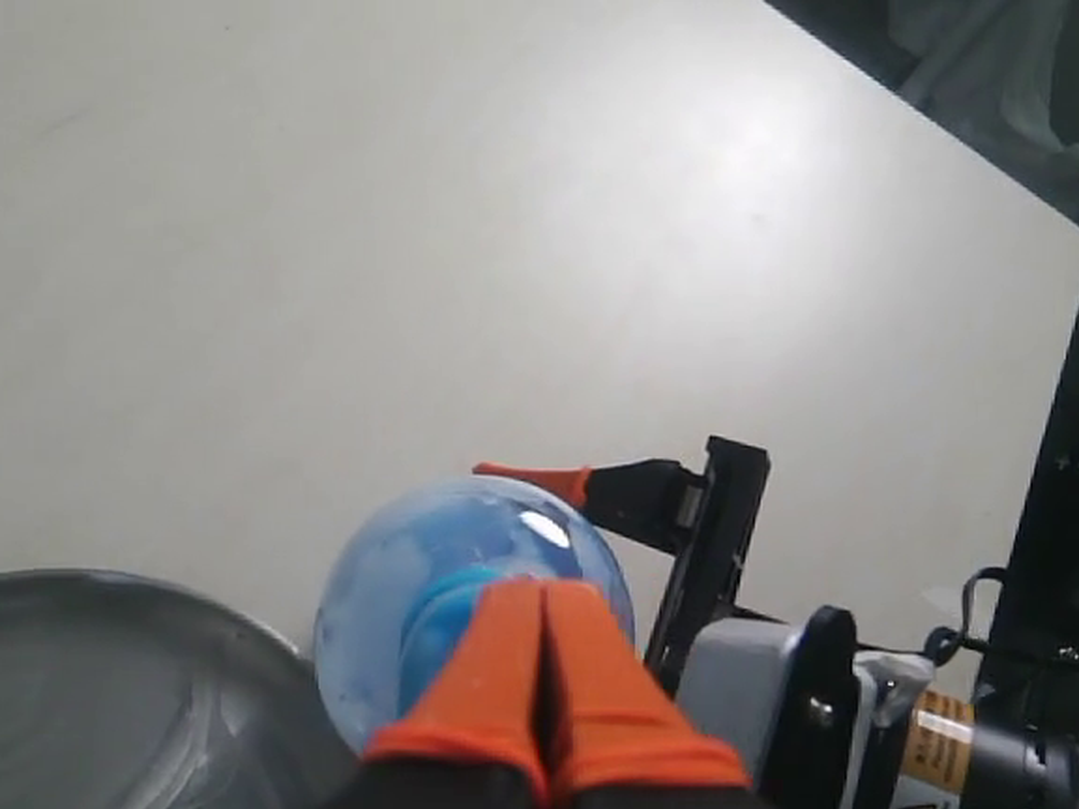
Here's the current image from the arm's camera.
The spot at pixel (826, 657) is 20.3 centimeters above the table.
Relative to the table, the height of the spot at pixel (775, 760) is 19.5 centimeters.
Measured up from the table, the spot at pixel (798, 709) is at 20.0 centimeters.
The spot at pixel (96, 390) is 0.0 centimeters above the table.
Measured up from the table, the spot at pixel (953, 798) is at 16.5 centimeters.
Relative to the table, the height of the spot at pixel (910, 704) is 16.4 centimeters.
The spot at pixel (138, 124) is 0.0 centimeters above the table.
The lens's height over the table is 40.5 centimeters.
